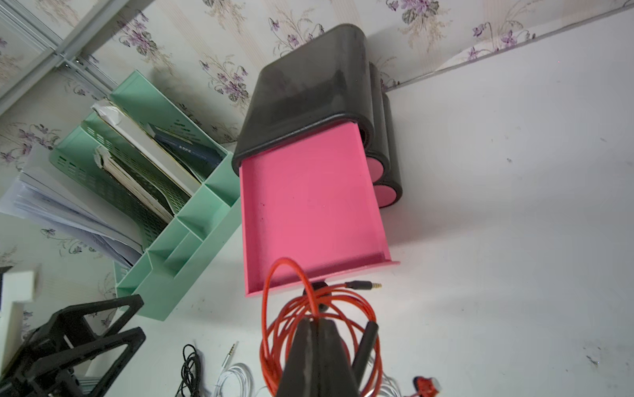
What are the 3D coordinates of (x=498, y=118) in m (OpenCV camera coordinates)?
(0.268, -0.111, 0.396)

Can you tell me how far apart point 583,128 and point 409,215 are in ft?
0.75

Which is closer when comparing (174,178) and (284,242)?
(284,242)

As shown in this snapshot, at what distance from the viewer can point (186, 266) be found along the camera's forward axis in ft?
1.71

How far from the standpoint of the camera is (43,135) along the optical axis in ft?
1.91

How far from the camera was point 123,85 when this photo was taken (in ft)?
1.95

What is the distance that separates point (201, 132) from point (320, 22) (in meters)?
0.35

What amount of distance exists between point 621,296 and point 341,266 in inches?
9.94

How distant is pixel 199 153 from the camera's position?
631mm

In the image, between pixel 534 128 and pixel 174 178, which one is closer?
pixel 534 128

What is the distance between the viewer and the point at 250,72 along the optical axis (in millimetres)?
604

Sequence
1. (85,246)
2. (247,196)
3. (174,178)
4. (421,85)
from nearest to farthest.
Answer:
(247,196)
(421,85)
(174,178)
(85,246)

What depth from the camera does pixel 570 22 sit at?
0.44m

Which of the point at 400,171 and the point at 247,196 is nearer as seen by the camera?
the point at 247,196

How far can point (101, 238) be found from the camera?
482 millimetres

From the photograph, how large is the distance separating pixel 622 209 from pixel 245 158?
1.392ft

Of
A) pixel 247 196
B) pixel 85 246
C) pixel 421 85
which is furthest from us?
pixel 85 246

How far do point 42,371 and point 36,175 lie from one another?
1.130 feet

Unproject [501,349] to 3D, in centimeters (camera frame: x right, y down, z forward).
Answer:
(18.1, 13.7, 27.4)

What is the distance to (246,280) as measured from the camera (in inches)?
12.39

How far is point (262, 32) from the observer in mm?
528

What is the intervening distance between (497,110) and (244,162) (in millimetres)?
383

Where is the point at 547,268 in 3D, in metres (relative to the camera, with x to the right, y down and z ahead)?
(0.238, 0.066, 0.287)
